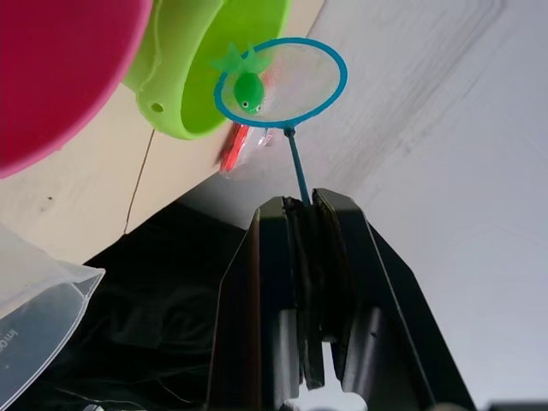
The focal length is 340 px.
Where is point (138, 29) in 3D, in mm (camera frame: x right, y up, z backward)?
(-49, 63, -121)

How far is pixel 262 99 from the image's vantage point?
0.615 ft

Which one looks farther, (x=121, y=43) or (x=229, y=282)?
(x=121, y=43)

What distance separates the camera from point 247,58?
0.196 m

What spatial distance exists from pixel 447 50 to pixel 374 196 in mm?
317

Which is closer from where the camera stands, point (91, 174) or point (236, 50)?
point (236, 50)

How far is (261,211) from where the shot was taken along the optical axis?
3.06 inches

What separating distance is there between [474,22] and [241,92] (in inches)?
22.42

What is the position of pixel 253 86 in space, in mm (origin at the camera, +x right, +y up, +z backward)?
(-11, 66, -190)

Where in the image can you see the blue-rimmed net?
(281, 83)

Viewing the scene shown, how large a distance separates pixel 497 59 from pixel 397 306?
675 millimetres

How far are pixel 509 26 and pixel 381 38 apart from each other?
202mm

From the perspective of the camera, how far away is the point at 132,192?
1.229ft

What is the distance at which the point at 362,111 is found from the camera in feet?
2.289

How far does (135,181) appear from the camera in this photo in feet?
1.194

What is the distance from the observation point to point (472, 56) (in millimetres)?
579

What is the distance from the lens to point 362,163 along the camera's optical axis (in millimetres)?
743

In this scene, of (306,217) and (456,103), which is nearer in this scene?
(306,217)
